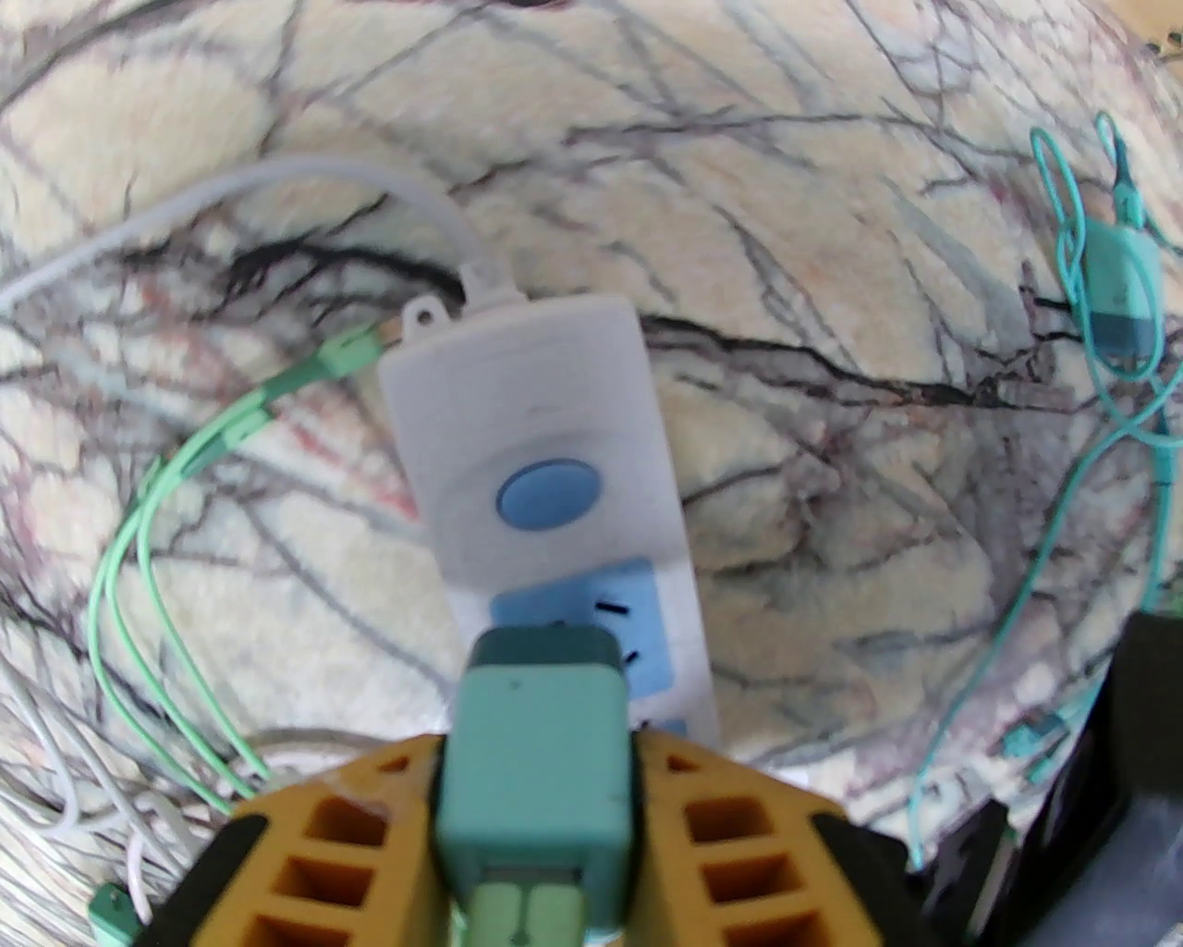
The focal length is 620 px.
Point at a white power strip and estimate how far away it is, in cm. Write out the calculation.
Location: (531, 445)
Endpoints: (433, 551), (678, 495)
Apparent size = √((678 − 433)² + (551 − 495)²) = 251 px
True size ≈ 4.9 cm
Distance = focal length × true size / apparent size = 620 × 4.9 / 251 = 12.1 cm
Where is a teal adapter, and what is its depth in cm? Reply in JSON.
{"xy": [536, 774], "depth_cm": 7.2}
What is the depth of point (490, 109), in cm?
14.3
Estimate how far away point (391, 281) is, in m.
0.15
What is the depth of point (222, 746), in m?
0.17
